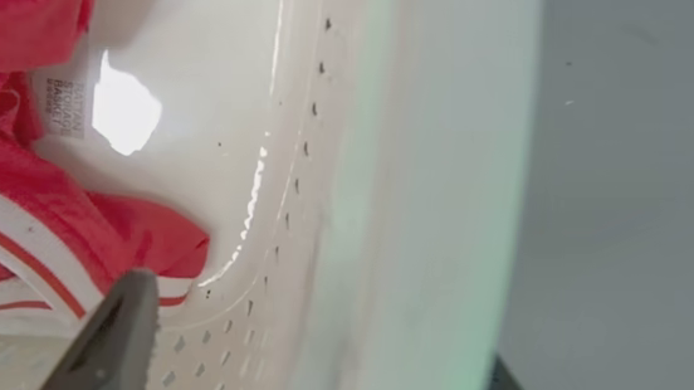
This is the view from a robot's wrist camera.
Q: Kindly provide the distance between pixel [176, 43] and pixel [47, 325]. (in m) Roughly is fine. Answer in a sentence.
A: The distance of pixel [176, 43] from pixel [47, 325] is about 0.11 m.
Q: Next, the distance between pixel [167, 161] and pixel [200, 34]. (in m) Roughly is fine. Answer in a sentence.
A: A string stretched from pixel [167, 161] to pixel [200, 34] would measure 0.05 m.
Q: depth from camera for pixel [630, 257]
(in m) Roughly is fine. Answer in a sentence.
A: The z-distance from the camera to pixel [630, 257] is 0.25 m.
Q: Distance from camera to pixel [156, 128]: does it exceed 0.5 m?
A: no
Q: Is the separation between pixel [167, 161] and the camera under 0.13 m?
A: no
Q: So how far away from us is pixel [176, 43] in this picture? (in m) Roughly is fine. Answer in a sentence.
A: The camera is separated from pixel [176, 43] by 0.23 m.
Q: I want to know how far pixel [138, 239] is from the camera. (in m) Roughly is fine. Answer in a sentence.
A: Pixel [138, 239] sits 0.22 m from the camera.
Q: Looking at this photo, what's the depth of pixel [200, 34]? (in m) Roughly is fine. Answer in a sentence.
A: Pixel [200, 34] has a depth from the camera of 0.23 m.
